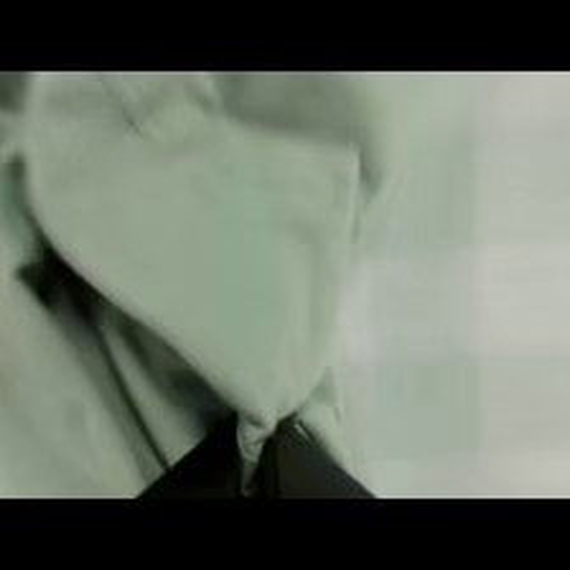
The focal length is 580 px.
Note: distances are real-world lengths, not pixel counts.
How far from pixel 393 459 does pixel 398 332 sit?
5.4 centimetres

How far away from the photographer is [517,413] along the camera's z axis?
9.54 inches

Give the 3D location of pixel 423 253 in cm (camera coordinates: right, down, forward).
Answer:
(7.0, -2.5, 23.3)

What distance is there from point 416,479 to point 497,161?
0.13 meters

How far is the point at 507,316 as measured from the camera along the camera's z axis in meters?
0.23

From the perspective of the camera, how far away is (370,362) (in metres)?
0.24

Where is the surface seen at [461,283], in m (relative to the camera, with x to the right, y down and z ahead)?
(0.086, -0.013, 0.233)

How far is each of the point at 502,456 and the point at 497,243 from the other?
0.09 m

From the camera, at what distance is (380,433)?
243mm

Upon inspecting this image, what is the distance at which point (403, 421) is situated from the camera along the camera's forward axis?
0.797ft

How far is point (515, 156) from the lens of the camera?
226 mm

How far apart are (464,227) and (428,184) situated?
0.02m

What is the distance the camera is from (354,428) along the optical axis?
0.24 metres

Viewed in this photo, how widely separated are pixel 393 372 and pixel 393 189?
0.07 m

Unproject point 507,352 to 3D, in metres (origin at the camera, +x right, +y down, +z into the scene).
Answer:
(0.106, 0.015, 0.237)

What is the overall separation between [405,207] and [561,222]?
0.06m

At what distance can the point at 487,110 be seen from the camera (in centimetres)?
22.4

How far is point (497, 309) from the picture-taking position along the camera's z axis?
0.768ft
